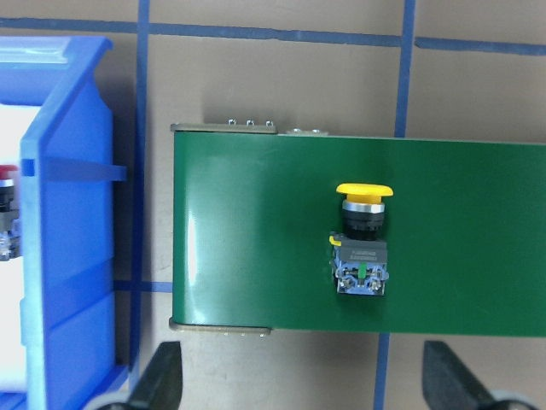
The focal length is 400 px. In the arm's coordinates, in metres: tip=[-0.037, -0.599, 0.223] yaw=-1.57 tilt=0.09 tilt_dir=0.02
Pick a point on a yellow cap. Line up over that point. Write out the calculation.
Yellow cap: pixel (359, 192)
Where the gripper would land: (293, 275)
Offset right in the picture ≈ 0.050 m
Offset up in the picture ≈ 0.063 m
Picture right, in the arm's axes = (cos(yaw), sin(yaw)) = (cos(-1.57), sin(-1.57)) = (0.001, -1.000)
Picture up, in the arm's axes = (-sin(yaw), cos(yaw)) = (1.000, 0.001)
Move = offset right * picture right + offset up * picture up = 0.050 * (0.001, -1.000) + 0.063 * (1.000, 0.001) = (0.063, -0.050) m
Goal = tip + move = (-0.037, -0.599) + (0.063, -0.050) = (0.026, -0.649) m
Length of the move = sqrt(0.063^2 + (-0.050)^2) = 0.080 m
Lined up before the move (within 0.02 m)? 0.080 >= 0.02, so no
